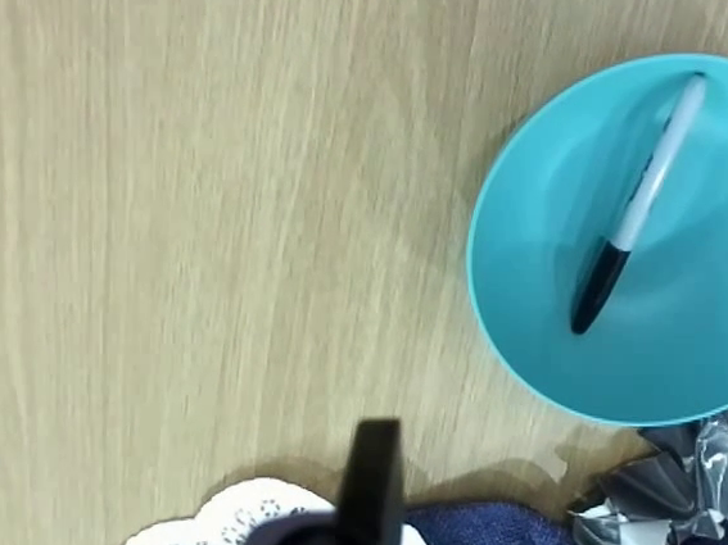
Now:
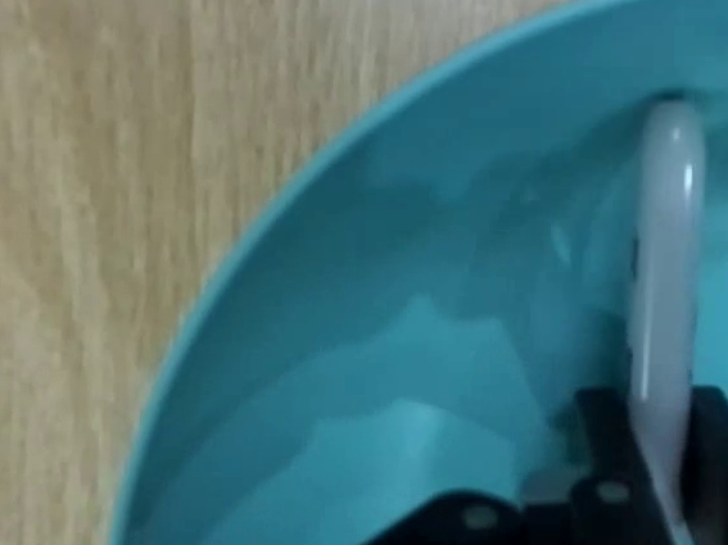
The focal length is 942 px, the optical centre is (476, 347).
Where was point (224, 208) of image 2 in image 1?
[484, 77]
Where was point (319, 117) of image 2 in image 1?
[527, 46]
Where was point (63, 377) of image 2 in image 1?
[409, 137]
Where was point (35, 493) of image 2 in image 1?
[390, 181]
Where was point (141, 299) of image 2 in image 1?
[445, 109]
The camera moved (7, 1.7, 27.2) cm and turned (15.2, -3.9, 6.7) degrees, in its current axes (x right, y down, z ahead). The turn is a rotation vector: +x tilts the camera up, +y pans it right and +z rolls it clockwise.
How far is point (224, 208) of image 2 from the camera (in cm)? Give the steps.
Match in image 1: (484, 77)
Lens distortion: small
With the camera's turn undone = (484, 77) rotated by (-15.2, 3.9, -6.7) degrees = (531, 330)
Disparity in x = 531 - 224 = 307 px
Pixels from centre = 531 - 476 = 55 px
Depth = (focal length * move right - pixels from centre * move ahead) / disparity = (942 * 7 - 55 * 27.2) / 307 = (6594 - 1496) / 307 = 5098 / 307 = 16.6 cm
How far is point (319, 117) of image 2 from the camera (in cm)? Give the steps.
Match in image 1: (527, 46)
Lens distortion: small
With the camera's turn undone = (527, 46) rotated by (-15.2, 3.9, -6.7) degrees = (568, 297)
Disparity in x = 568 - 319 = 249 px
Pixels from centre = 568 - 476 = 92 px
Depth = (focal length * move right - pixels from centre * move ahead) / disparity = (942 * 7 - 92 * 27.2) / 249 = (6594 - 2502.4) / 249 = 4091.6 / 249 = 16.4 cm
